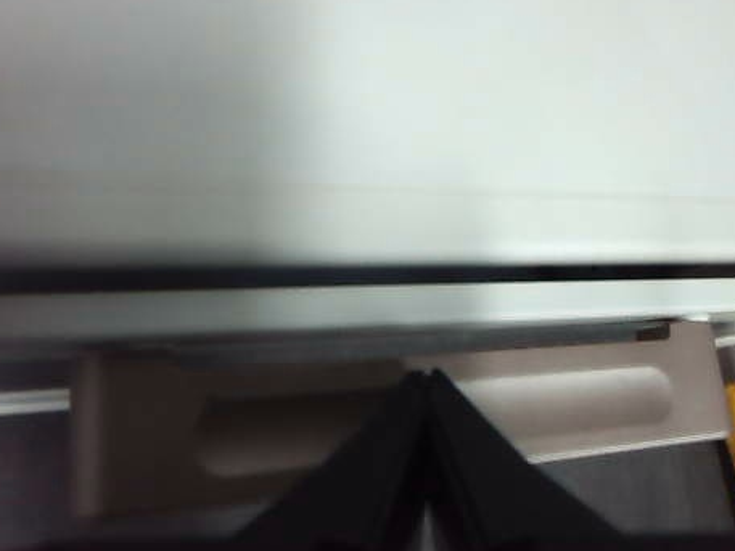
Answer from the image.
[request] Tell which is farther away: the beige handle at column 319, row 437 or the spot at pixel column 44, row 148.
[reply] beige handle at column 319, row 437
[request] I'd like the distance from the camera to the spot at pixel column 620, row 177. Answer in cm. Just the number.
[reply] 14.7
[request] camera to the spot at pixel column 370, row 145 distance pls
Answer in cm. Just the number.
[reply] 13.0
[request] Tell me the distance from the camera to the spot at pixel column 340, row 275. Answer in cm. Just the number.
[reply] 12.9
